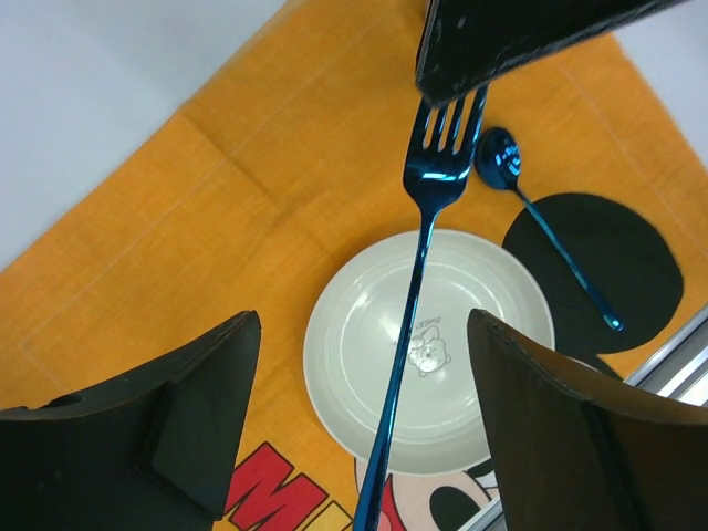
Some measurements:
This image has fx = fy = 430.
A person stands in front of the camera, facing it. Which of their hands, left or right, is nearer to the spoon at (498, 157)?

Left

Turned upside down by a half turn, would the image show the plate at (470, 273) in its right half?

No

